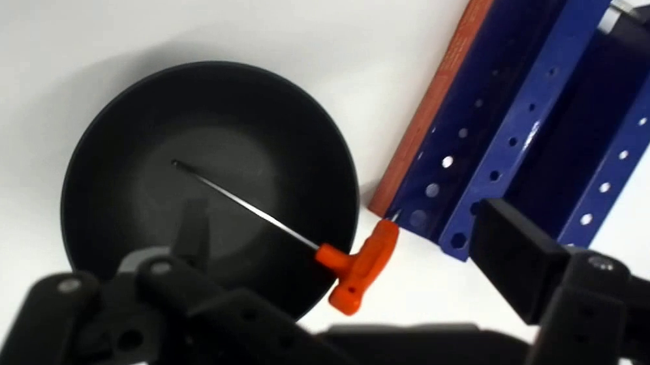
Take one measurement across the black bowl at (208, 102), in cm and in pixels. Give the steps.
Real size ≈ 18.2 cm
Edge pixels: (75, 149), (358, 211)
Apparent size = √((358 − 75)² + (211 − 149)²) = 290 px
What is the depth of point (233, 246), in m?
0.365
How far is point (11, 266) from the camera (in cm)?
35.6
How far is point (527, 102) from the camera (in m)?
0.321
